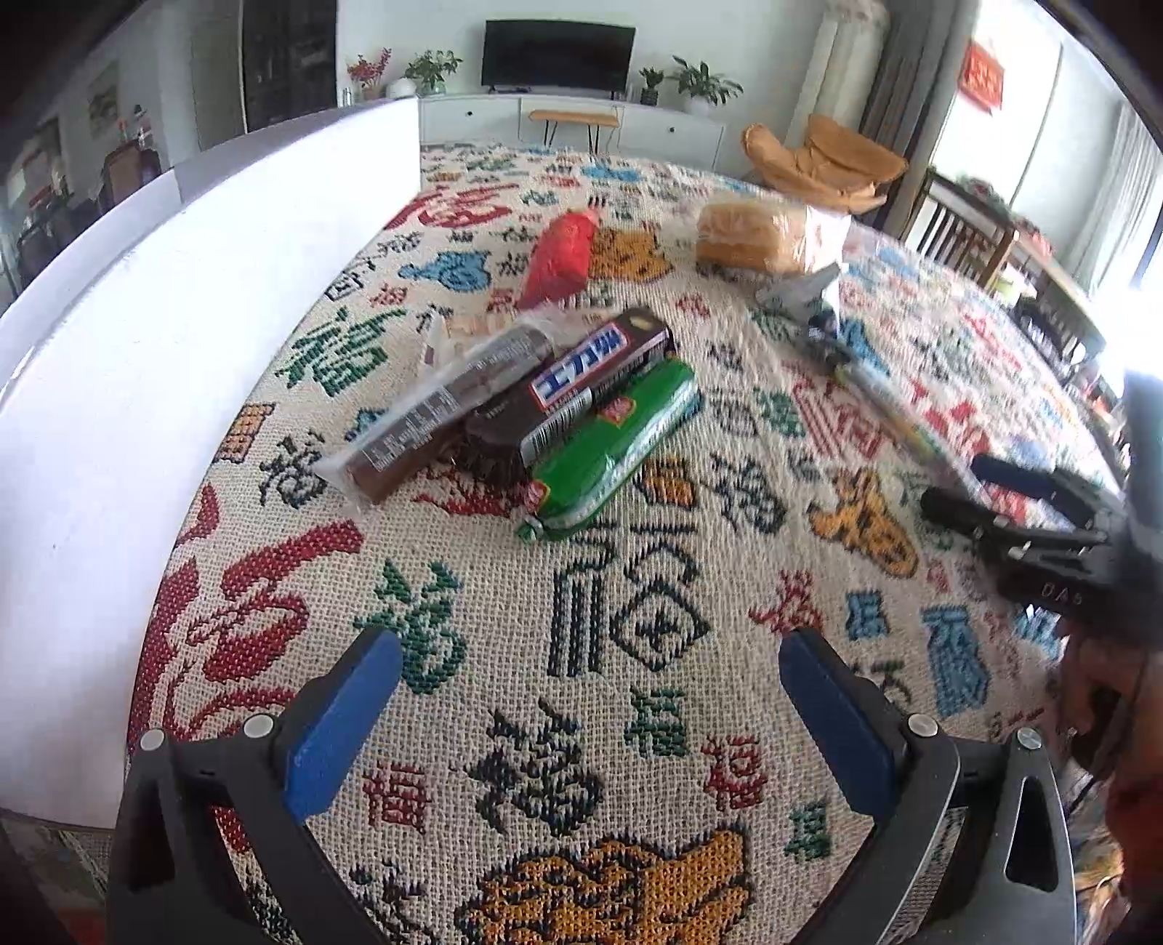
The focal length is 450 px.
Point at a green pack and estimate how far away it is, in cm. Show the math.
Location: (618, 444)
Endpoints: (587, 421), (635, 470)
Apparent size = √((635 - 587)² + (470 - 421)²) = 69 px
Physical size ≈ 2.3 cm
Depth = focal length · physical size / apparent size = 450 · 2.3 / 69 = 15.0 cm
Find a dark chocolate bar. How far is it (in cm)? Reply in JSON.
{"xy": [575, 379], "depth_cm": 16.0}
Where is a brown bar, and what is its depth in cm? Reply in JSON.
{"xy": [444, 408], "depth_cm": 15.0}
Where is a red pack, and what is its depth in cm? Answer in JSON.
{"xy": [560, 255], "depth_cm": 20.9}
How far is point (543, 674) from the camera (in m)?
0.12
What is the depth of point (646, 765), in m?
0.11
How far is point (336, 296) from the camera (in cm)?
21.9
